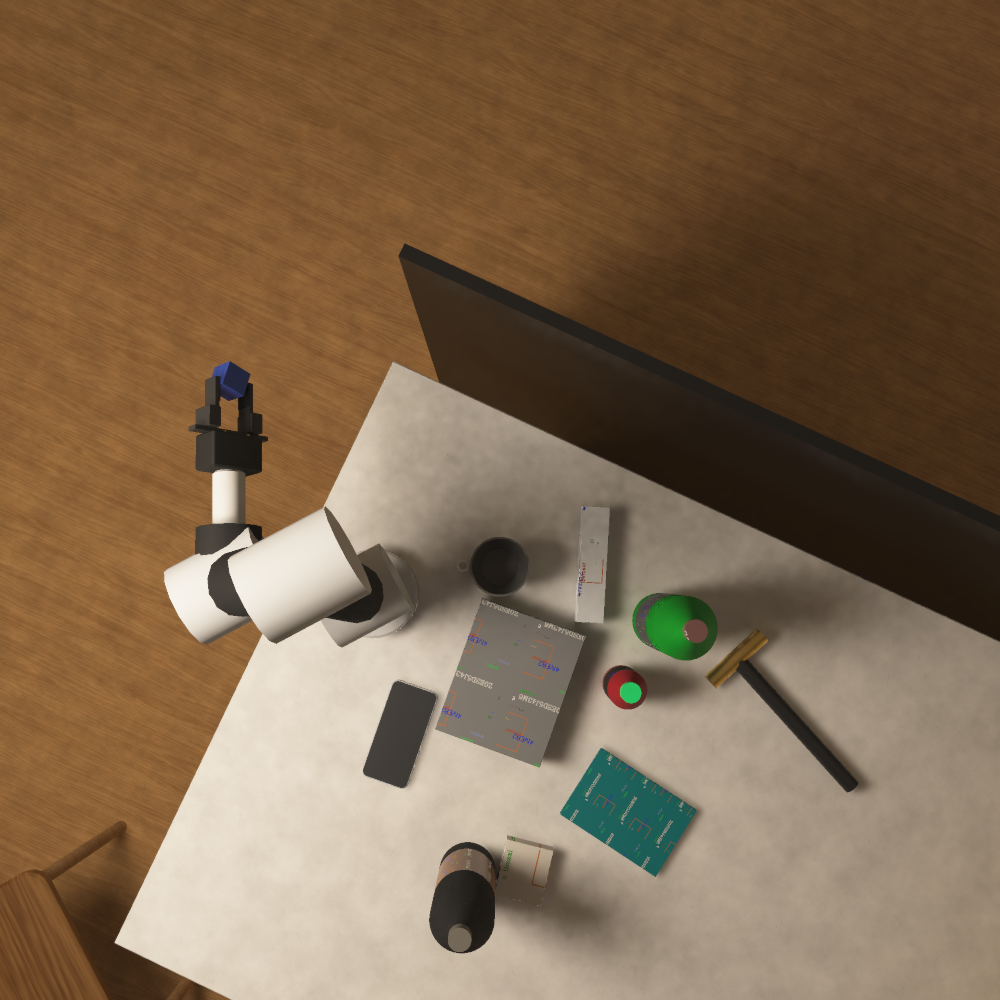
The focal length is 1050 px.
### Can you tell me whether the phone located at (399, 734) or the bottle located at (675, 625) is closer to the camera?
I'd say the bottle.

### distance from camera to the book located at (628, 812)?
It's 1.63m away.

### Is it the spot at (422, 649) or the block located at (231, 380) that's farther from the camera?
The spot at (422, 649) is farther.

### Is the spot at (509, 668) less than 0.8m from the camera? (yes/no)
No.

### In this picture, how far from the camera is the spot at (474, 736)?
Maybe 1.59m.

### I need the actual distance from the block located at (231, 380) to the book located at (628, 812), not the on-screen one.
It's about 0.89m.

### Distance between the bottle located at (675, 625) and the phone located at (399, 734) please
0.51m or so.

